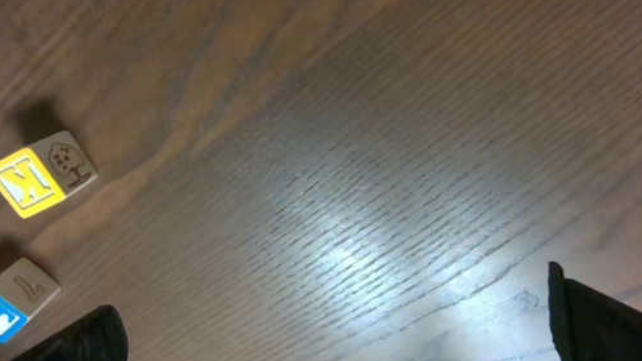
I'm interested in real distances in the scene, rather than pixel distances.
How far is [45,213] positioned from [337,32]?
19.9 cm

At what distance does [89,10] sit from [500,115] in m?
0.210

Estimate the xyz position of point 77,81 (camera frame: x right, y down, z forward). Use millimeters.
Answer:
(-126, -51, 215)

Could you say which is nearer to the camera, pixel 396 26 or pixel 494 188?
pixel 396 26

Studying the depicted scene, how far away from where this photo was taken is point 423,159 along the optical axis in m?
0.221

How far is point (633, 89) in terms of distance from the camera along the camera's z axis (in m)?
0.201

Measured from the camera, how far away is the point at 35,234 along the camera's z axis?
0.829 feet

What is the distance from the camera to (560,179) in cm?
22.1

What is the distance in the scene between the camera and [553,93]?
20.4 cm

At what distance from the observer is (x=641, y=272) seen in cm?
24.0

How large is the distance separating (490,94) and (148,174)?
0.611 ft

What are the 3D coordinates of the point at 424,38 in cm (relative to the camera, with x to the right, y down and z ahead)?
(5.0, -6.8, 19.8)

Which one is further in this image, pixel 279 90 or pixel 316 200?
pixel 316 200

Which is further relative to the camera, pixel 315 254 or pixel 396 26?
pixel 315 254

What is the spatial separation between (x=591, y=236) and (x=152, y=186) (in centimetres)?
24.8

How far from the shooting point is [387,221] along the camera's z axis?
0.775 ft

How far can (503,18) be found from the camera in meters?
0.193

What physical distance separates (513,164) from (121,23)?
211 millimetres

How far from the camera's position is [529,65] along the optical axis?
0.200 metres

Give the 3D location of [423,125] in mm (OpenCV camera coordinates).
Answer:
(53, -28, 214)

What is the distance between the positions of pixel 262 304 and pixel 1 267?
0.167 metres
